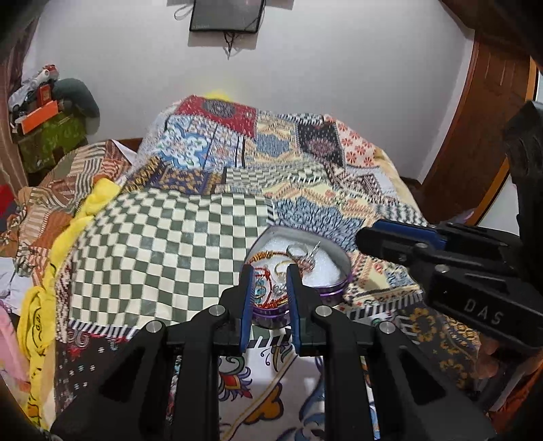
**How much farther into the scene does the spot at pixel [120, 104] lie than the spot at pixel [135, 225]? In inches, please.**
30.6 in.

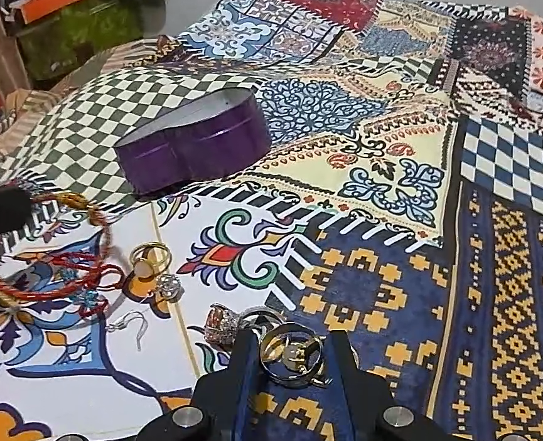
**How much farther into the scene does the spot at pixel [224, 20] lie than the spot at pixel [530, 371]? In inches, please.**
16.9 in.

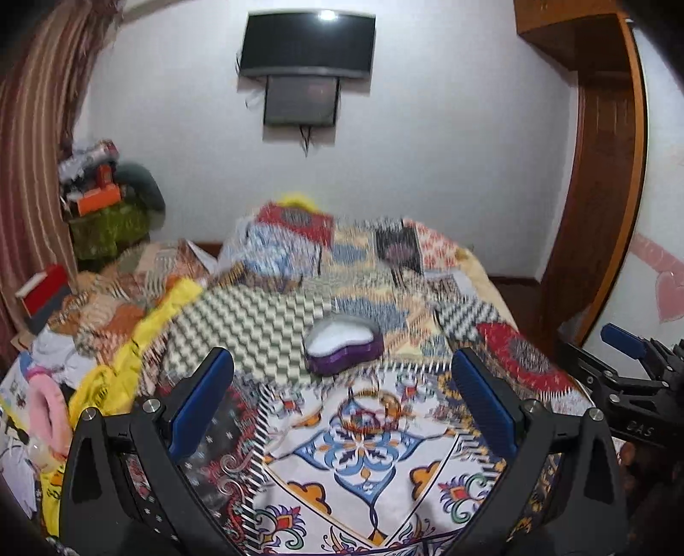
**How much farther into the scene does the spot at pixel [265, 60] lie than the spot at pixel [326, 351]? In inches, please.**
28.1 in.

